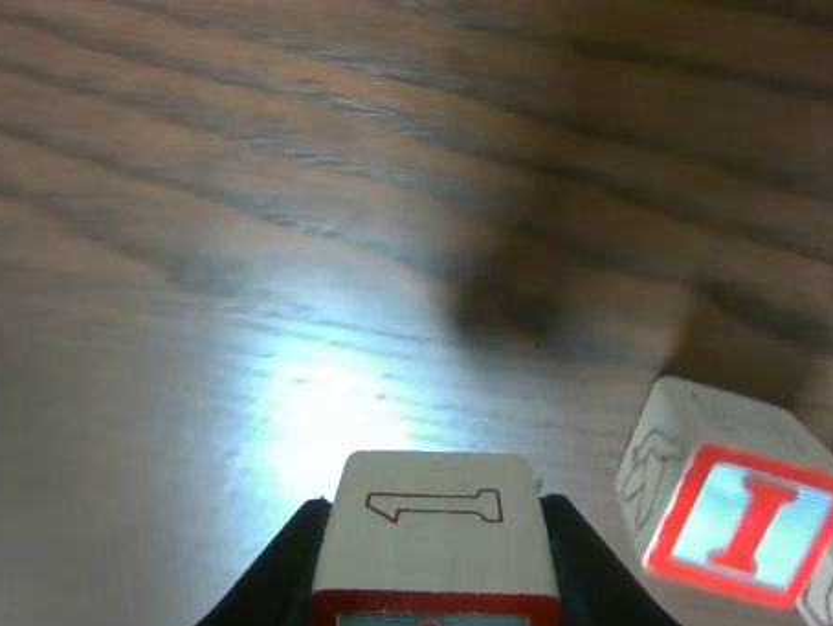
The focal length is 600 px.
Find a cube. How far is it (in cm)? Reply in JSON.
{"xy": [736, 492], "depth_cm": 10.5}
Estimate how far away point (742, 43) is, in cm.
11.1
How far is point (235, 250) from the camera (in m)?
0.14
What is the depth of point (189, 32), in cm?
12.3
